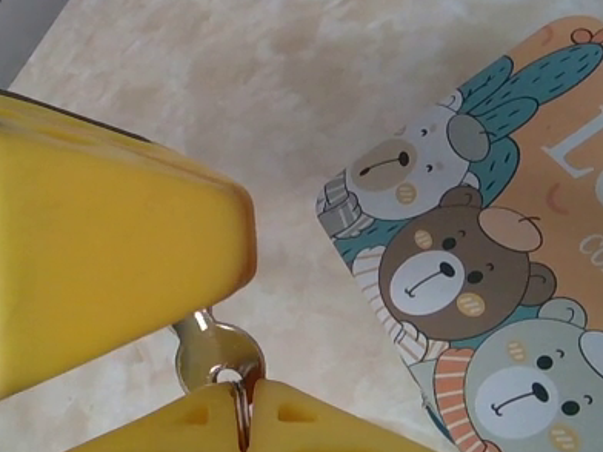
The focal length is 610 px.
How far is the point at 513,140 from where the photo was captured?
22.5 cm

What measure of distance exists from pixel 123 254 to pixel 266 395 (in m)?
0.029

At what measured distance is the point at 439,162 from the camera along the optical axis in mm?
235

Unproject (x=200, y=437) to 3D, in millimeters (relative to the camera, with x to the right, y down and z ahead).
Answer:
(-12, 26, 74)

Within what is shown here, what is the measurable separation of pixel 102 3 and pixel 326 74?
12.98 inches

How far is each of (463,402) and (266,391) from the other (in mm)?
120

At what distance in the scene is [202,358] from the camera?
97 millimetres

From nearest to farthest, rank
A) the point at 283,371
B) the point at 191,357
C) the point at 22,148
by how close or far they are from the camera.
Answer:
the point at 22,148
the point at 191,357
the point at 283,371

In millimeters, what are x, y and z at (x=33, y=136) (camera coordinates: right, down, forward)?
(-32, -11, 69)

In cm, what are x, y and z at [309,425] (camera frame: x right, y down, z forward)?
(0.1, 2.5, 7.9)

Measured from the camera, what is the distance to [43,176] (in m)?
0.068

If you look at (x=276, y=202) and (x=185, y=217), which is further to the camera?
(x=276, y=202)

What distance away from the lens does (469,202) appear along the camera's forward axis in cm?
22.1

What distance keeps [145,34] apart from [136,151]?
1.574 ft

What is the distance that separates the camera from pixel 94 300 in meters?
0.073

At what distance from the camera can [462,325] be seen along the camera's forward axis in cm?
20.3

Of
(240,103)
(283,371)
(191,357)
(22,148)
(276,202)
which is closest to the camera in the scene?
(22,148)

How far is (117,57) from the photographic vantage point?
530mm

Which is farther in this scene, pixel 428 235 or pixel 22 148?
pixel 428 235

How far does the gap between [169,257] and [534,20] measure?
1.041 feet

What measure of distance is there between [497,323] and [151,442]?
5.81 inches

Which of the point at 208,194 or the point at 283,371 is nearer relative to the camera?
the point at 208,194

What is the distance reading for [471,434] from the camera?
0.612 feet
